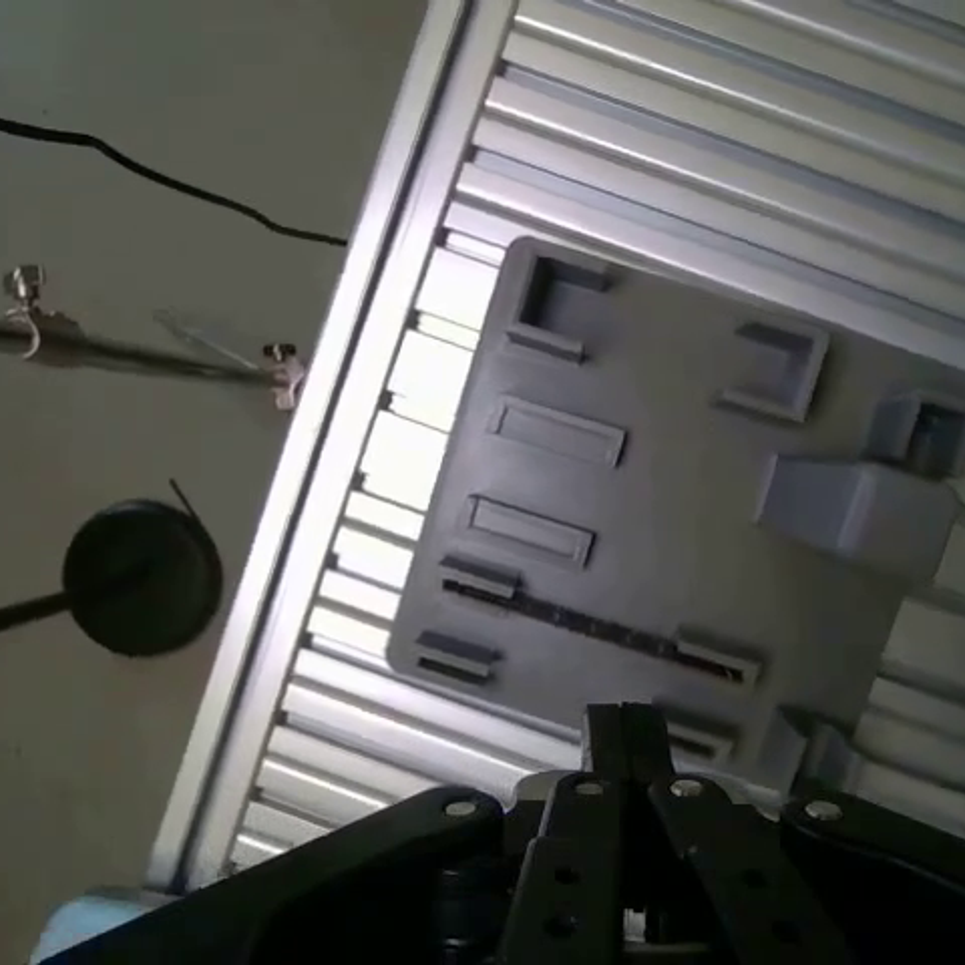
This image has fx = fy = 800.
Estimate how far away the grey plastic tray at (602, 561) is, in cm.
36.3
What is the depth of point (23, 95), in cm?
115.4
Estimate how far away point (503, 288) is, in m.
0.35
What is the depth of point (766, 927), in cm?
8.0
